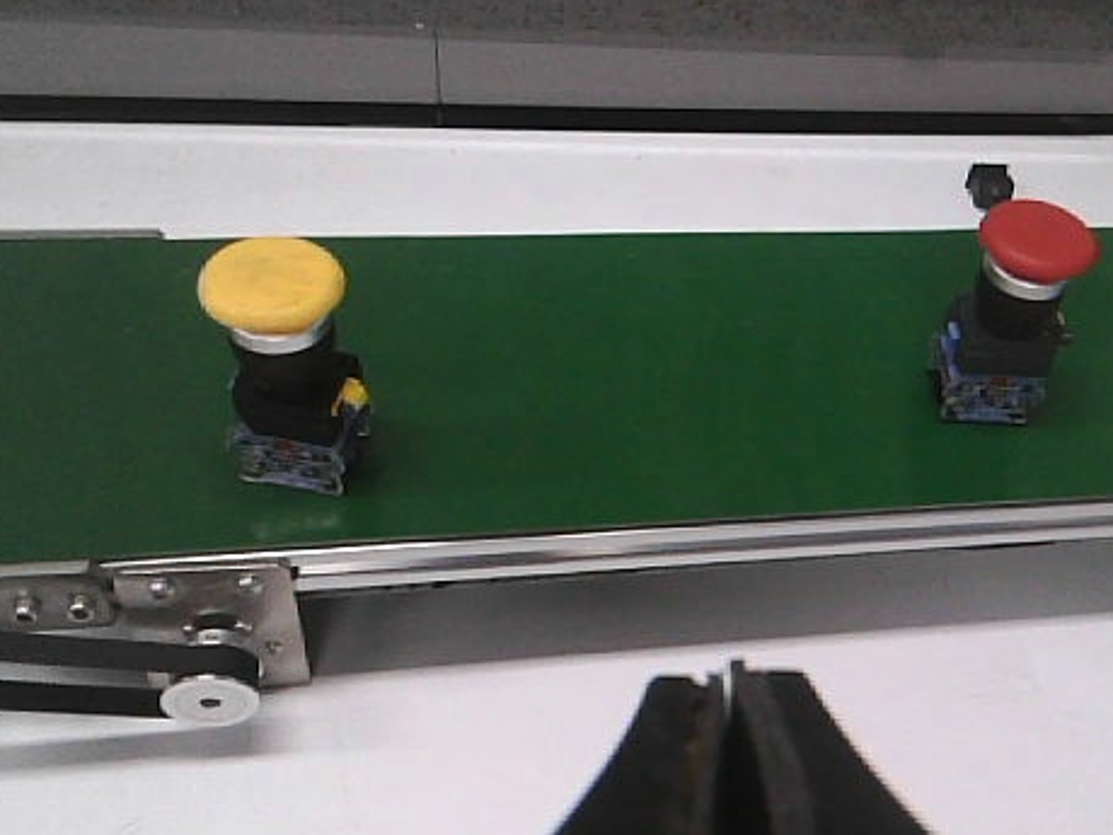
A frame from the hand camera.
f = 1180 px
Wiping the photo from its left edge toward its right edge, which gets reached sooner, the green conveyor belt at (639,376) or the red button at (1034,240)?
Answer:
the green conveyor belt
Does nudging the red button at (1034,240) toward the right edge of the picture mean closing in on the green conveyor belt at (639,376) sideways?
Answer:
no
